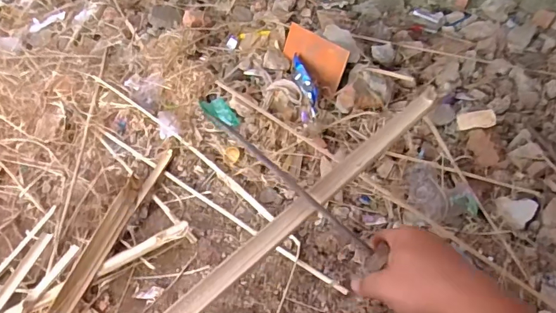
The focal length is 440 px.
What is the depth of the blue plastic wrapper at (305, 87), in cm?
107.1
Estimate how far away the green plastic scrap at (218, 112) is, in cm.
108.0
